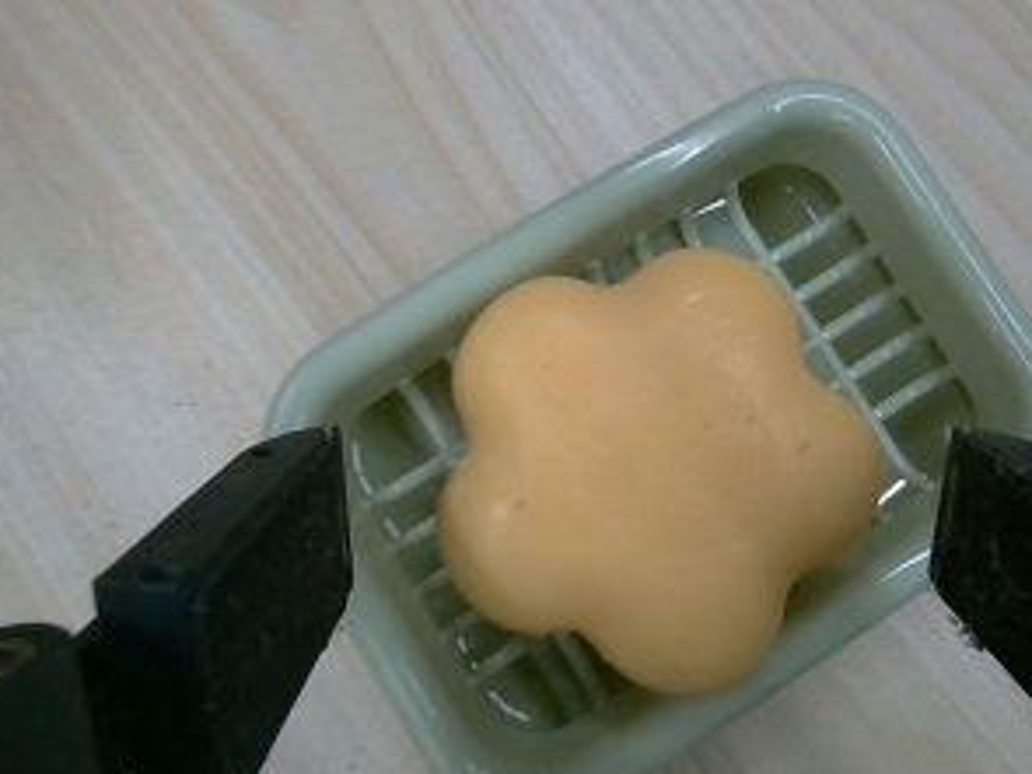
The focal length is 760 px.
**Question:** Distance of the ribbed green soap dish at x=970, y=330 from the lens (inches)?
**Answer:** 5.3 inches, roughly.

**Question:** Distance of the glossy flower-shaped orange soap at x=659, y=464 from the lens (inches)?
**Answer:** 4.1 inches, roughly.

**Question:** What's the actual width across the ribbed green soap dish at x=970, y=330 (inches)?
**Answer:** 3.4 inches

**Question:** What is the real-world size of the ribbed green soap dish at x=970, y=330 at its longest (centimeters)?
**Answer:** 12.3 centimeters.

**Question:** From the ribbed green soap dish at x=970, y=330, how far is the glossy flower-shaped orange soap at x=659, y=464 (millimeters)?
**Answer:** Around 69 millimeters.

